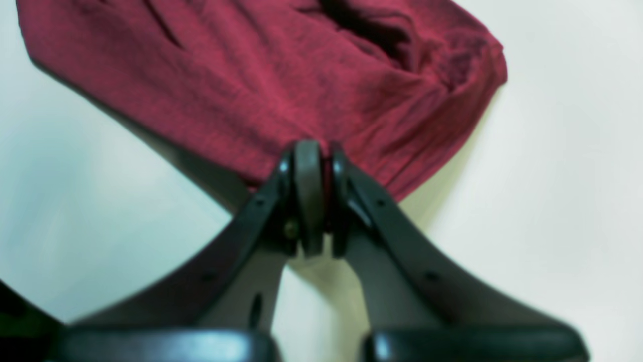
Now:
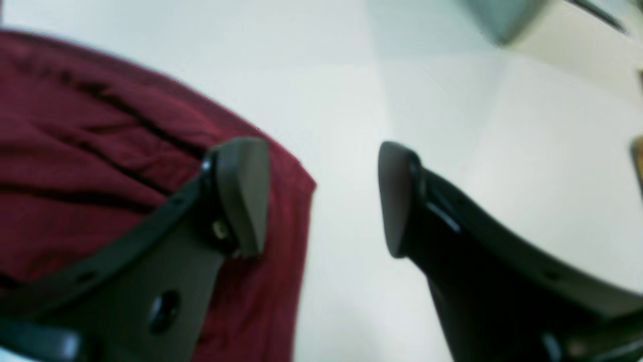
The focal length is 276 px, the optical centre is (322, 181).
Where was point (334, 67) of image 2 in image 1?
out of view
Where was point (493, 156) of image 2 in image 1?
out of view
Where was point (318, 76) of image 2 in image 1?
out of view
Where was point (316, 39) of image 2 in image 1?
out of view
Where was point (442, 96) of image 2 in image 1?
out of view
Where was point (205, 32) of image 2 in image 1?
out of view
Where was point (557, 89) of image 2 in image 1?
out of view
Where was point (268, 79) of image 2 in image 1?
out of view
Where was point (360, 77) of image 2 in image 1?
out of view
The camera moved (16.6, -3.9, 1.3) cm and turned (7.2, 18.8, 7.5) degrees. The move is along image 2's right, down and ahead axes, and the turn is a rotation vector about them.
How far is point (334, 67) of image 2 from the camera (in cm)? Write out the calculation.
Match in image 1: out of view, so can't triangulate
Estimated depth: about 27.7 cm
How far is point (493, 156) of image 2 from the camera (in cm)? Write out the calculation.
Match in image 1: out of view, so can't triangulate
Estimated depth: about 27.5 cm
